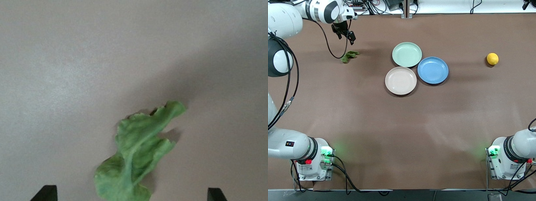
The vector from the lettuce at pixel 136,160 to the surface at 224,54 has a length of 14 centimeters.
Relative to the camera, the lettuce at pixel 136,160 sits at a depth of 24 centimeters.
Straight-line distance, the surface at 171,75 to the surface at 70,91: 11 centimeters.
The segment joining the surface at 236,144 and the surface at 170,118 has a length of 8 centimeters.
